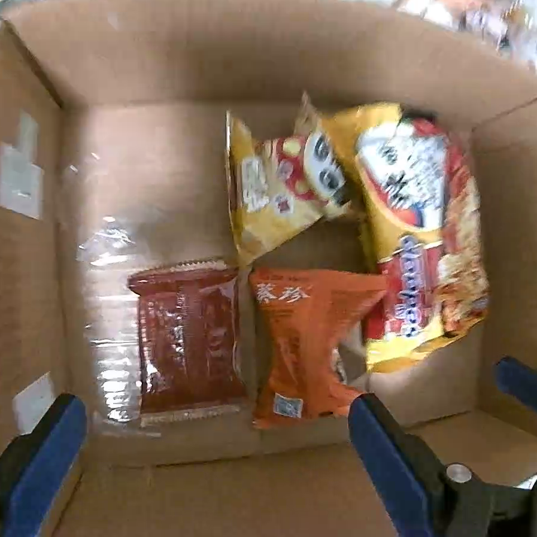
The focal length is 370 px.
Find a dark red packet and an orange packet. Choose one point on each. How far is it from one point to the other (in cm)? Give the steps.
Dark red packet: pixel (190, 343), depth ≈ 20.4 cm
Orange packet: pixel (303, 343), depth ≈ 19.0 cm
Gap in the image plane ≈ 6.0 cm
Depth gap = 20.4 - 19.0 = 1.4 cm
Distance = √(gap in the image plane² + depth gap²) = √(6.0² + 1.4²) = 6.2 cm
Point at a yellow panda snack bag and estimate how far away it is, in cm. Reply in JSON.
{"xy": [279, 187], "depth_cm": 18.5}
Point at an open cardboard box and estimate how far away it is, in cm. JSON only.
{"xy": [15, 270], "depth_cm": 14.6}
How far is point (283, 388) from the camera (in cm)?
19.8
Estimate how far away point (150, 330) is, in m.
0.20
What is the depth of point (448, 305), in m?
0.20
